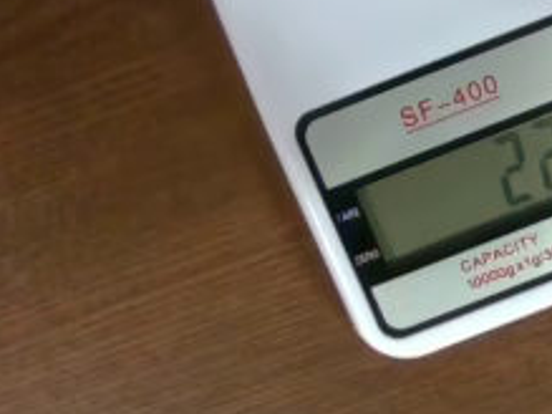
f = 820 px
Prompt: Which is further off, the point at 341,74 or the point at 218,379? Reply in plain English.
Response: For the point at 341,74 versus the point at 218,379, the deeper object is the point at 218,379.

Prompt: What's the depth to the point at 97,26, in centimetres? Reply in plain English.
Response: The scene depth at the point at 97,26 is 21.7 centimetres.

Prompt: How much is the distance from the point at 339,395 to the point at 492,3, in centimetres? Reply in plain English.
Response: The 3D distance between the point at 339,395 and the point at 492,3 comes to 10.4 centimetres.

Prompt: Is the point at 238,203 more than 10 centimetres from where the picture was taken? Answer yes or no.
Response: Yes

Prompt: Give me the range from the camera to the point at 339,395. Answer in centimetres. Reply in plain English.
Response: Looking through the camera, the point at 339,395 is about 21.1 centimetres away.

Prompt: Guess how far the point at 414,321 is from the lens. Answer in centimetres. Reply in plain English.
Response: Along the camera's viewing axis, the point at 414,321 is 18.9 centimetres out.

Prompt: Give me the range from the camera to the point at 492,3. Answer in centimetres. Reply in plain English.
Response: The range from the camera to the point at 492,3 is 17.4 centimetres.

